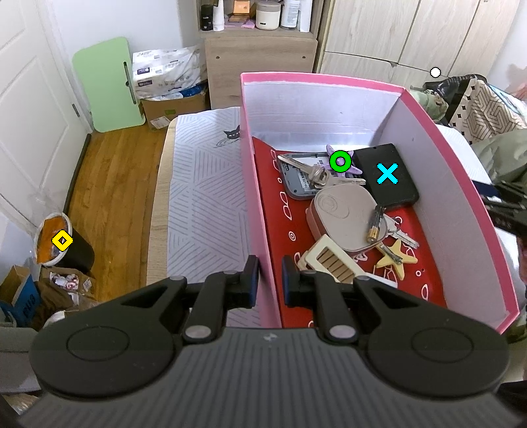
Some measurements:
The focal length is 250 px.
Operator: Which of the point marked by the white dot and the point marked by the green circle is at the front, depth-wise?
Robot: The point marked by the green circle
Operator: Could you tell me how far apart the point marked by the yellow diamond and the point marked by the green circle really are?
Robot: 40.2 inches
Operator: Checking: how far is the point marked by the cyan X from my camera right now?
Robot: 11.1 inches
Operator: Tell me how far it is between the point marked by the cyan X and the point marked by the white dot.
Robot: 47.4 inches
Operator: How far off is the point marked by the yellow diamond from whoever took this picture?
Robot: 28.2 inches
